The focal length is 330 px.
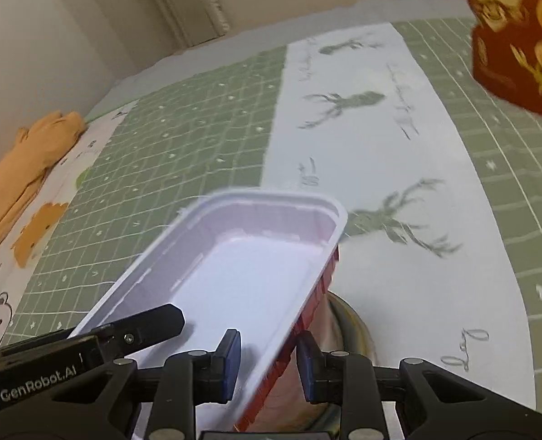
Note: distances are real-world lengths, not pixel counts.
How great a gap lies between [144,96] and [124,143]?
12.48 inches

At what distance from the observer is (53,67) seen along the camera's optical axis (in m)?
1.23

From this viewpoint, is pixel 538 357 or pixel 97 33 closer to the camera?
pixel 538 357

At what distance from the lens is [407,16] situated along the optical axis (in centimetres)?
79.3

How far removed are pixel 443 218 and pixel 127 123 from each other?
90.1 centimetres

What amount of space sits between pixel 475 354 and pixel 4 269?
0.98 m

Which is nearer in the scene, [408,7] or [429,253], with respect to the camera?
[429,253]

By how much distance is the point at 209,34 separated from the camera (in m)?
1.94

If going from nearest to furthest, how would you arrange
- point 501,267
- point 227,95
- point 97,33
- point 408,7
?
point 501,267 < point 227,95 < point 408,7 < point 97,33

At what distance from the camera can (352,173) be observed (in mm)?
440

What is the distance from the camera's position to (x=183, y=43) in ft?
6.55

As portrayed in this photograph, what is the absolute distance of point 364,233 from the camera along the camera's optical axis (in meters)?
0.37

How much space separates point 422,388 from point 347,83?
2.090 ft

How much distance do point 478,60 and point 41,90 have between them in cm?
158.1

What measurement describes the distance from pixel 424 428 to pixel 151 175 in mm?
664

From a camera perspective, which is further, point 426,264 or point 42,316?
point 42,316

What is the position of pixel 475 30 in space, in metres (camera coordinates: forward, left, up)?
(0.446, -0.354, 0.346)

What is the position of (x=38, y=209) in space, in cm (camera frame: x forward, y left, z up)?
(83.3, 68.3, 5.1)

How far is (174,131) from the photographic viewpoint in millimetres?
743

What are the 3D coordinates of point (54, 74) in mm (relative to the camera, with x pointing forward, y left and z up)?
(1237, 989, 707)

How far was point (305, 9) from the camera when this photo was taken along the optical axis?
69.82 inches

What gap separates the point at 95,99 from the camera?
1.46 metres

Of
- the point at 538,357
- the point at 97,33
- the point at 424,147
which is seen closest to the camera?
the point at 538,357
